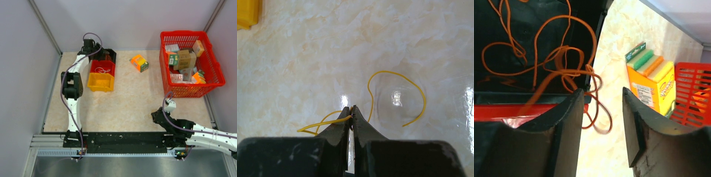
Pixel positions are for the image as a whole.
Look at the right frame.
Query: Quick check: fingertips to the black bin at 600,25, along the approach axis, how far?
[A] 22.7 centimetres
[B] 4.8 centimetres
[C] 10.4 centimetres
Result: C
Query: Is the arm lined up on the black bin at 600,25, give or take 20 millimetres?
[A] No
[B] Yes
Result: B
